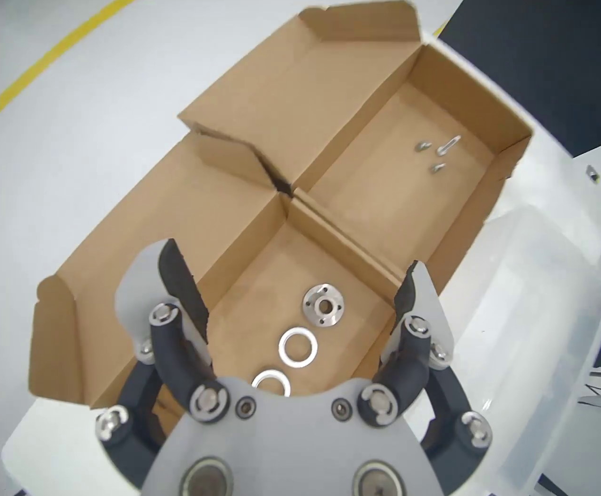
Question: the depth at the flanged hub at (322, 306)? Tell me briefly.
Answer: Around 30.1 cm.

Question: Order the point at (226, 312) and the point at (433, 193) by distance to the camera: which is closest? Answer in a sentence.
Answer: That would be the point at (226, 312).

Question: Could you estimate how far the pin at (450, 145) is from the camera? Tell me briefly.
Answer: Approximately 34.3 cm.

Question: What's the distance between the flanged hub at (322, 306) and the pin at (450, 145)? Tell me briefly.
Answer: Roughly 31.0 cm in a straight line.

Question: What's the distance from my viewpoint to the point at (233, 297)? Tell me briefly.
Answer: Estimated at 29.8 cm.

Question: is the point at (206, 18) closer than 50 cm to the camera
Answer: no

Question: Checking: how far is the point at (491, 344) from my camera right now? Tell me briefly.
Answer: Roughly 33.1 cm from the viewpoint.

